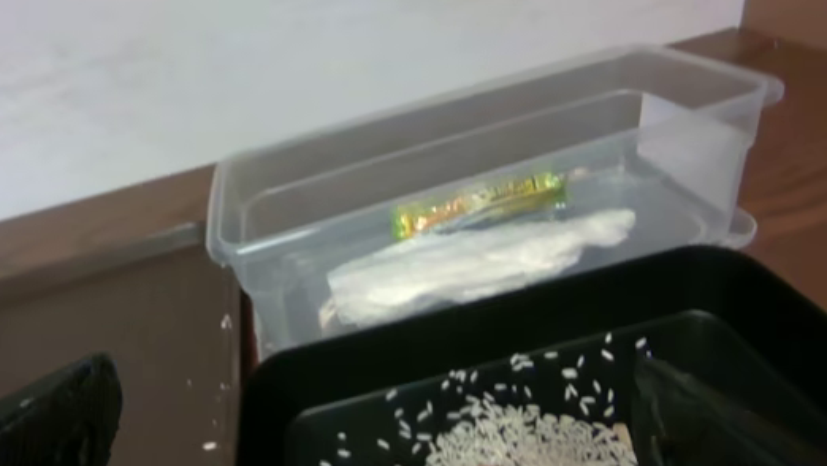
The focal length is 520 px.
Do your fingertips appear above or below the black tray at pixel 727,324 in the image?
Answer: Below.
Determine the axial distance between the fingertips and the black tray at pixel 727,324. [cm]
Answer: 15.5cm.
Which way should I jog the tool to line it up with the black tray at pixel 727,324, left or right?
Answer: right
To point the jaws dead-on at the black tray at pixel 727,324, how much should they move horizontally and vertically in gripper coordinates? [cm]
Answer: 19.5cm right, 9.9cm down.
